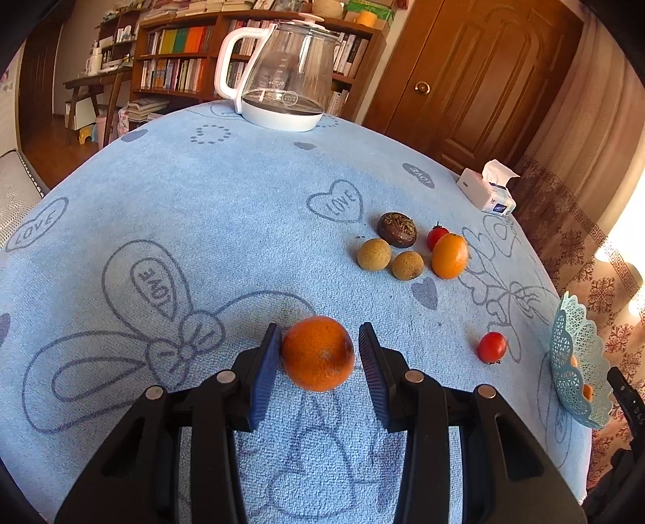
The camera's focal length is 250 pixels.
Q1. please estimate depth for the tangerine at (317,353)
A1. 9.7 cm.

Q2. When you look at this picture and think about how far things are from the camera, which would you say is nearer, pixel (452,236) or pixel (158,288)?
A2. Pixel (158,288).

Q3. How much distance separates the camera from pixel (518,375)?
A3. 17.1 cm.

Q4. Which object has the greater depth, pixel (346,202) or pixel (188,175)?
A4. Pixel (346,202).

Q5. I need the actual distance from the tangerine at (317,353) to pixel (497,229), not the on-screen one.
A5. 44.3 cm.

Q6. Pixel (161,279) closer than 10 cm to the lens? Write 1 for yes and 0 for no.
A6. 0

Q7. Camera distance of pixel (497,229)?
A7. 37.2 cm.

